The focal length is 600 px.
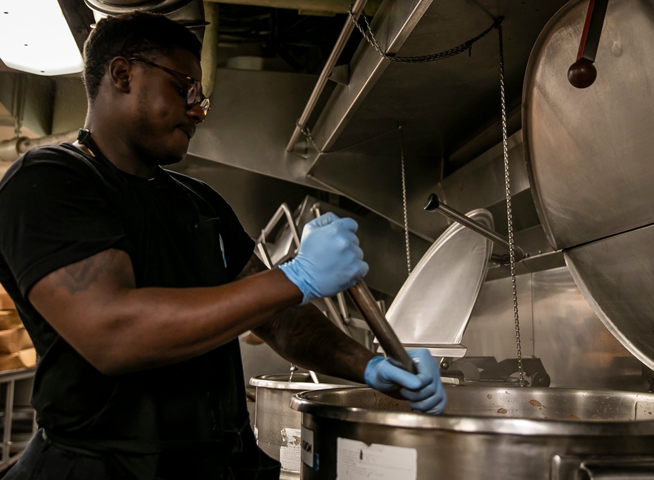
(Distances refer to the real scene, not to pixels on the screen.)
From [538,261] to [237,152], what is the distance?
1.49m

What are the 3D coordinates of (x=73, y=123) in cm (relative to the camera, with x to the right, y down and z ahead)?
(-149, -68, 355)

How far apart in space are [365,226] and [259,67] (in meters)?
1.03

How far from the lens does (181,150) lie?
119cm

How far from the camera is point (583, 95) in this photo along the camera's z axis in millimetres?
1151

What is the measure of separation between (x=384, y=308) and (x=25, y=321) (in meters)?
2.14

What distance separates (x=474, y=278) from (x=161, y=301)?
120 cm

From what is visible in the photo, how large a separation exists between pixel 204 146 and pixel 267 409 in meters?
1.43

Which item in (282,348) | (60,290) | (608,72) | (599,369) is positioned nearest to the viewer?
(60,290)

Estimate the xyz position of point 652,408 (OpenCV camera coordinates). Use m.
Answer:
(0.56, 0.29, 1.04)

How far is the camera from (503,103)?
1.50 meters

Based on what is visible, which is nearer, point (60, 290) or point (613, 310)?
point (60, 290)

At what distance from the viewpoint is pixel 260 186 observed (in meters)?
3.48

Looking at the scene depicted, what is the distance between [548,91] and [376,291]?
2.05m

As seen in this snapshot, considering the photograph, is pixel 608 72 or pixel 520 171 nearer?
pixel 608 72

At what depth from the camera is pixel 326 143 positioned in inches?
91.6

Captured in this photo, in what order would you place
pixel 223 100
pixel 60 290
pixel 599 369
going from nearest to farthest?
1. pixel 60 290
2. pixel 599 369
3. pixel 223 100

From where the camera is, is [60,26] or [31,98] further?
[31,98]

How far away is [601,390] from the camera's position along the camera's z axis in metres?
1.16

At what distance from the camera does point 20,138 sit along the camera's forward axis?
3.31m

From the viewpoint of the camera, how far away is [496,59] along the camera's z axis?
163 centimetres

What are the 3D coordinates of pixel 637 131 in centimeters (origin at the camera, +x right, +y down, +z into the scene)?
(52, -18, 103)

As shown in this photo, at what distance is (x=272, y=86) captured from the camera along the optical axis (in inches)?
117
